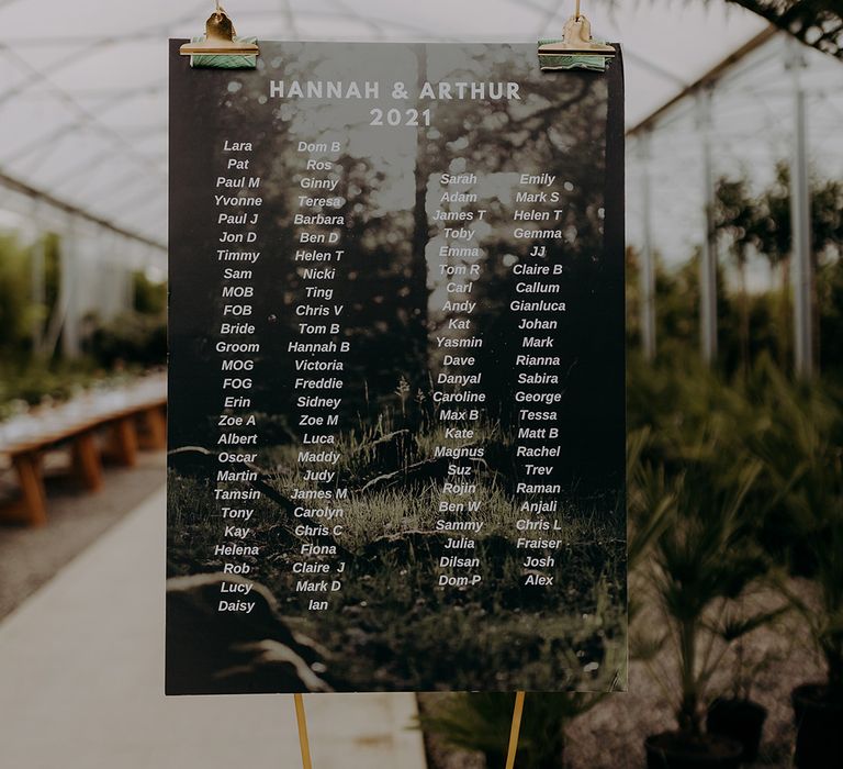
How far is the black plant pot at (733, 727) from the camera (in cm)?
294.9
